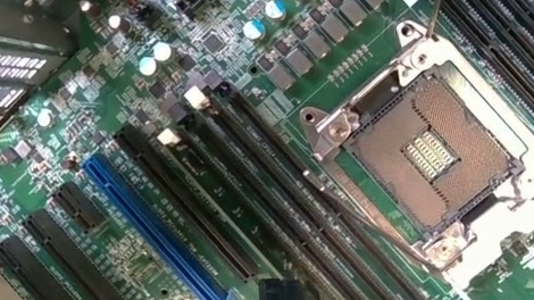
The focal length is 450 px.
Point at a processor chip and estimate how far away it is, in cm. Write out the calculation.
Position in the image: (431, 152)
Edge pixels: (386, 103), (475, 205)
Size in the image = sqrt((475 - 386)**2 + (205 - 103)**2) = 135 px
Real size ~ 5.9 cm
Distance from the camera = focal length * real size / size in the image = 450 * 5.9 / 135 = 19.7 cm
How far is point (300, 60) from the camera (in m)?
0.193
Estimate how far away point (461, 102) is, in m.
0.192
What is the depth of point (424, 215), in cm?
19.7
